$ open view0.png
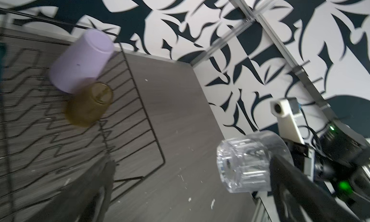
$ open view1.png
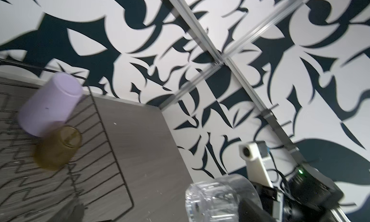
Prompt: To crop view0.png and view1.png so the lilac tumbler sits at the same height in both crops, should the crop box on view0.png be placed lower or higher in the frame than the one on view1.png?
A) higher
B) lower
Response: A)

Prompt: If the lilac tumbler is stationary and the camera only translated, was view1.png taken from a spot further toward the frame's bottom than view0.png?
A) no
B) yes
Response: A)

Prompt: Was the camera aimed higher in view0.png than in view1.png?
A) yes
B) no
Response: B)

